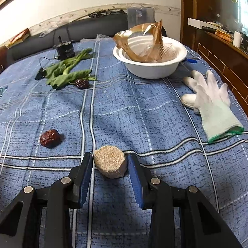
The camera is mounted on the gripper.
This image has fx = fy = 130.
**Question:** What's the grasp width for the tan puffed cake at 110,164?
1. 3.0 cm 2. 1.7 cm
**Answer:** 1

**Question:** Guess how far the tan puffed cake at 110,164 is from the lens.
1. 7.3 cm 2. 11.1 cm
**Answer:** 2

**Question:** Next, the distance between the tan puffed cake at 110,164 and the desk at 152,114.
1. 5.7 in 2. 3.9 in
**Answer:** 2

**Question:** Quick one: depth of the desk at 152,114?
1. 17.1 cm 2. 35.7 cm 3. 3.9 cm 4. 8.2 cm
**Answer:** 1

